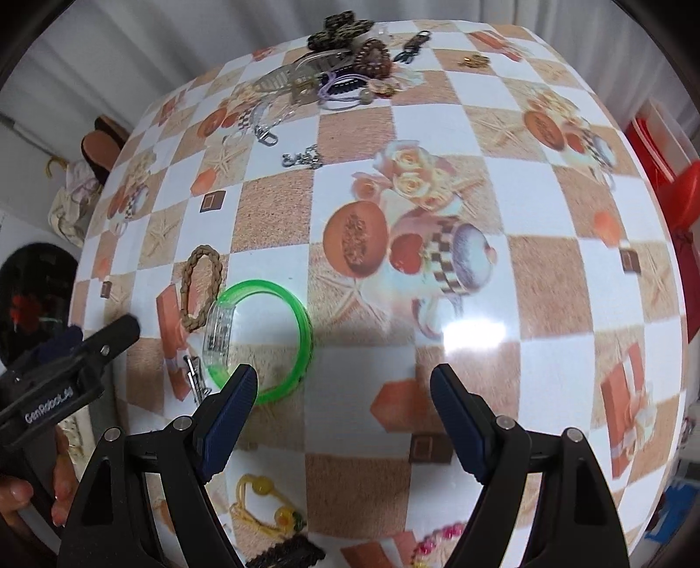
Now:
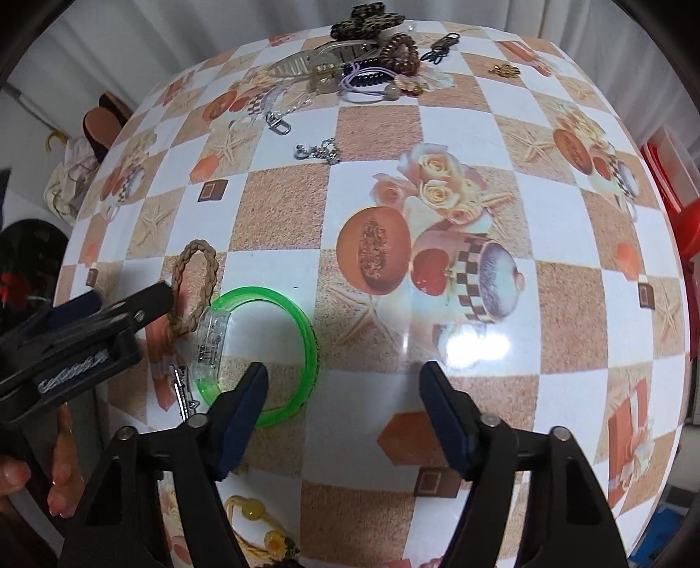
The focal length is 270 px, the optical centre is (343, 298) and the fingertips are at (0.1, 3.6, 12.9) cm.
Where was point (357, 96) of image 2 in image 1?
[335, 104]
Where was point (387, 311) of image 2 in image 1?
[370, 291]
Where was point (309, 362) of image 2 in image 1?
[304, 343]
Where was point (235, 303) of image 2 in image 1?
[239, 296]
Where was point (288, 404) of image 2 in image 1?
[288, 381]
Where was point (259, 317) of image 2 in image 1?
[260, 307]
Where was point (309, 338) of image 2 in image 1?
[303, 322]
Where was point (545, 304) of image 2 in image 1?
[520, 275]
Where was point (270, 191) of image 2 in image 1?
[263, 197]
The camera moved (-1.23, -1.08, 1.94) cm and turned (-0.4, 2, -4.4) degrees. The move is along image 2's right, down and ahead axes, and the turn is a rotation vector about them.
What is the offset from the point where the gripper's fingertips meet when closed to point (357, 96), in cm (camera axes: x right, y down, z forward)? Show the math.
Match in image 1: (335, 104)
Lens distortion: too large to triangulate
Estimated depth ≈ 18.2 cm
Right of the camera ≈ 1.2 cm
Down from the camera ≈ -17.2 cm
From the fingertips = (right, down, depth) - fingertips = (1.2, -17.2, 18.2) - (0.1, 3.6, 12.9) = (1.1, -20.8, 5.3) cm
Between the fingers? no
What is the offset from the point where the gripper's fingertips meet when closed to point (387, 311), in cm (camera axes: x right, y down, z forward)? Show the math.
Match in image 1: (370, 291)
Lens distortion: small
Corrected for the turn = (370, 291) rotated by (0.4, -2, 4.4) degrees = (361, 291)
Disparity in x = 361 - 387 = -26 px
Pixels from centre = 361 - 343 = 18 px
Depth = (focal length * move right - pixels from centre * move ahead) / disparity = (270 * (-1.23) - 18 * 1.94) / (-26) = (-332.1 - 34.92) / (-26) = -367.02 / (-26) = 14.1 cm
Right of the camera = (x - centre x) * depth / focal length = (387 - 343) * 14.1 / 270 = 2.3 cm
Down from the camera = (y - centre y) * depth / focal length = (311 - 298) * 14.1 / 270 = 0.7 cm
From the fingertips = (right, down, depth) - fingertips = (2.3, 0.7, 14.1) - (0.1, 3.6, 12.9) = (2.2, -2.9, 1.2) cm
Between the fingers? no
